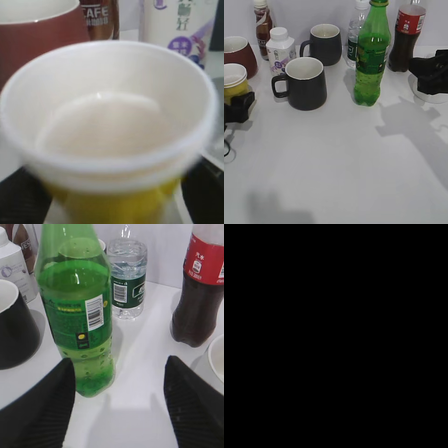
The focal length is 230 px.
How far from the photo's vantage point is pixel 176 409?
102 mm

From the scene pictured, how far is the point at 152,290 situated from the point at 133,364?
17.6 cm

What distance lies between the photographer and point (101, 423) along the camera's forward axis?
255 mm

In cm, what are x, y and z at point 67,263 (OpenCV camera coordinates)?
(-3.1, -5.1, 16.2)

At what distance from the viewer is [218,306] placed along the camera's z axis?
280 millimetres

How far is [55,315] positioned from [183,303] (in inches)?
6.91

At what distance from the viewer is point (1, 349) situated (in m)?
0.285

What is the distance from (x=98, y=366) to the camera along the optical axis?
0.240 metres

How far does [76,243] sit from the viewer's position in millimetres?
160

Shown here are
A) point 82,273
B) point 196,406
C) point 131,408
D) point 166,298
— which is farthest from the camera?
point 166,298

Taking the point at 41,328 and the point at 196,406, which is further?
the point at 41,328

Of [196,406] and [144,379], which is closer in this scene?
[196,406]

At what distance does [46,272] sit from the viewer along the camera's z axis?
0.166m

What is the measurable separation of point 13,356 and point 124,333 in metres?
0.152

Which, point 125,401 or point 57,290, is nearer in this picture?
point 57,290

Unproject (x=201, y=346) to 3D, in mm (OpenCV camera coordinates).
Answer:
(128, 15, 321)

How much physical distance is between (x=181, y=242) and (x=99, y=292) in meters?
0.255

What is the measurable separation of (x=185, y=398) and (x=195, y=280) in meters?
0.193

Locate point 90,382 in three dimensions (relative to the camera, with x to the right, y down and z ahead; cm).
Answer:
(-2.3, 5.0, 25.2)

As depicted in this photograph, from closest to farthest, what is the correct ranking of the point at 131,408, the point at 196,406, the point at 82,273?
1. the point at 196,406
2. the point at 82,273
3. the point at 131,408

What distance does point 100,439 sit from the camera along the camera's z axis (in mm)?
245

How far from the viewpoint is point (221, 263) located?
8.94 inches

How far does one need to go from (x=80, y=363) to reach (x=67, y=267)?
0.099 metres
